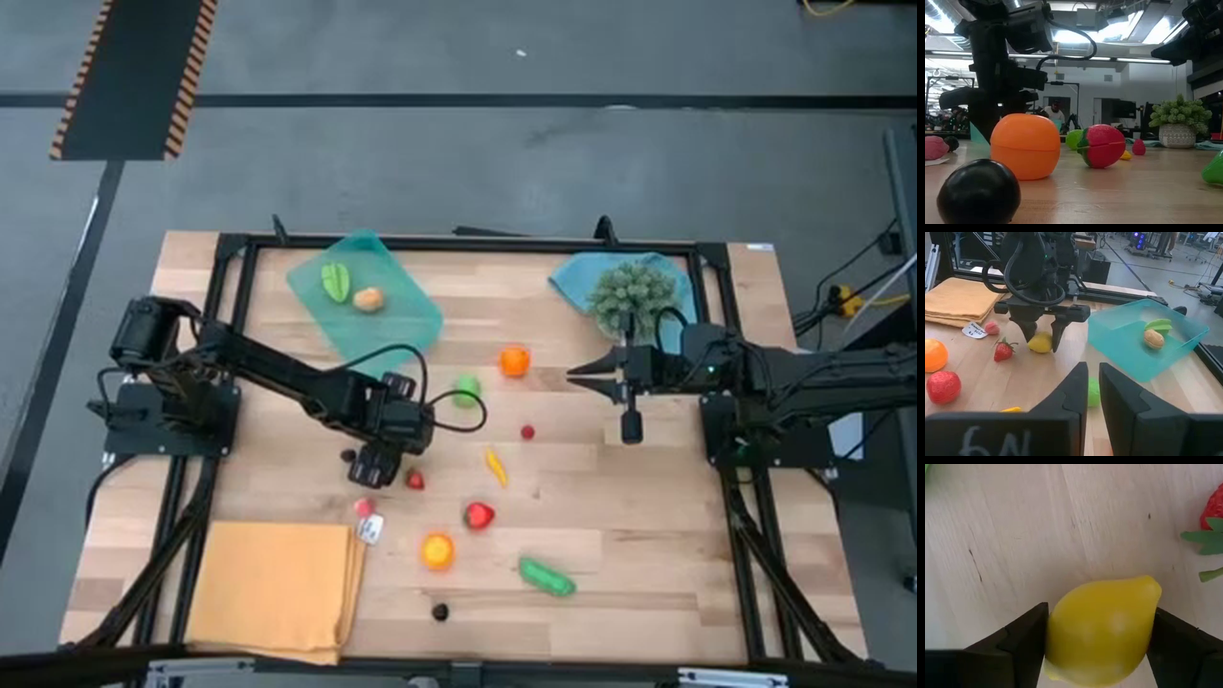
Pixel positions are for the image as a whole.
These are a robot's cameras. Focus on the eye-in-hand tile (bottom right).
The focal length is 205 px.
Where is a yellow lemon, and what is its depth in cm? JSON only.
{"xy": [1101, 628], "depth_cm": 7.3}
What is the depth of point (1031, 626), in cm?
7.5
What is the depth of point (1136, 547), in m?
0.095
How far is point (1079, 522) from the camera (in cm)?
9.9
